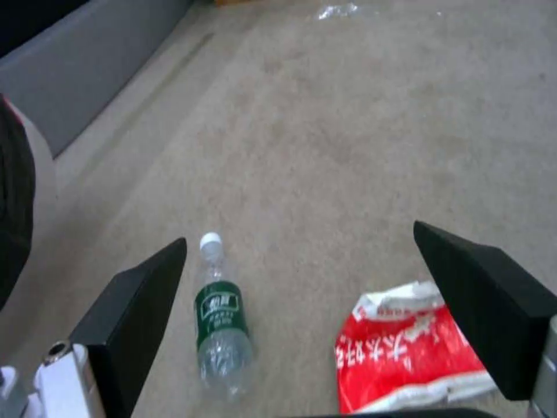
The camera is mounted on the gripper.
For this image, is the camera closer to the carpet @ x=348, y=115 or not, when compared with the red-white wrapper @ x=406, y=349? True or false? false
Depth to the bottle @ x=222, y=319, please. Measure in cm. 30.3 centimeters
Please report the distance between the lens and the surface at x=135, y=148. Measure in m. 0.659 meters
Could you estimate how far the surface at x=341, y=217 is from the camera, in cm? 42.5 centimeters
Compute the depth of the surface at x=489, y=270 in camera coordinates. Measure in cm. 8.6 centimeters
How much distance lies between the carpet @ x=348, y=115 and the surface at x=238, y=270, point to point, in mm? 318 millimeters
